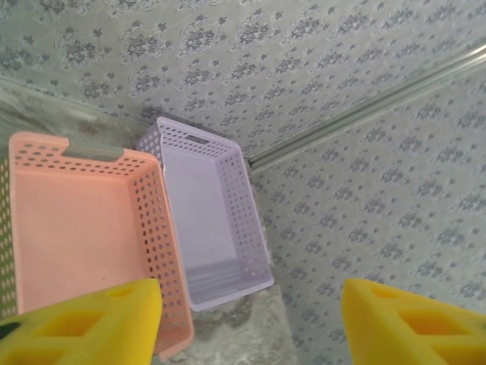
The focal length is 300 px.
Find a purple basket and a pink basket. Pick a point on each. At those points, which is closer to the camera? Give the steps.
Purple basket: at (213, 220), depth ≈ 67.8 cm
Pink basket: at (76, 213), depth ≈ 43.5 cm
Compare the depths: 43.5 < 67.8
Answer: pink basket
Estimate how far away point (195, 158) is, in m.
0.70
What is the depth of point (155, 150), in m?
0.53
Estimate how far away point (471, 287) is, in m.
0.63
